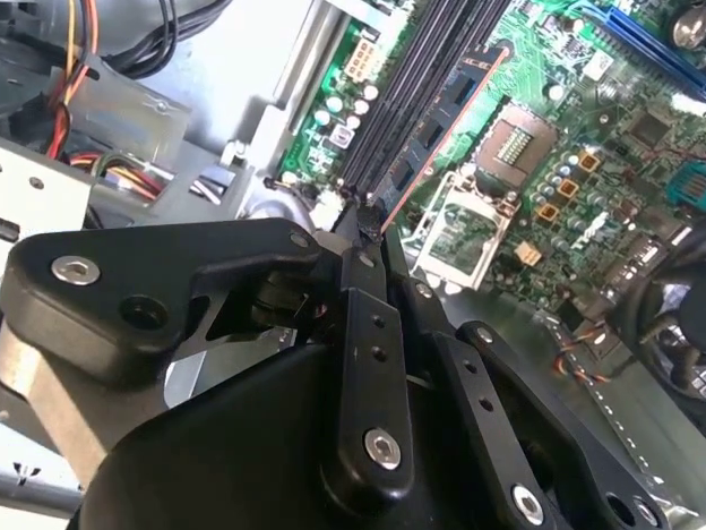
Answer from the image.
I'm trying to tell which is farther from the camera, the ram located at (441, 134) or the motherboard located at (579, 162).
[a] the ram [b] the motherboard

[b] the motherboard

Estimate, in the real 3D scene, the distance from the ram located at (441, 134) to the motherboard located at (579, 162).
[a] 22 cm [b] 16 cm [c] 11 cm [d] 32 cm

[b] 16 cm

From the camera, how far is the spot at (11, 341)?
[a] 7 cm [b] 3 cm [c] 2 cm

[a] 7 cm

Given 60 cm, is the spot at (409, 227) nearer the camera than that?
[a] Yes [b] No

[a] Yes

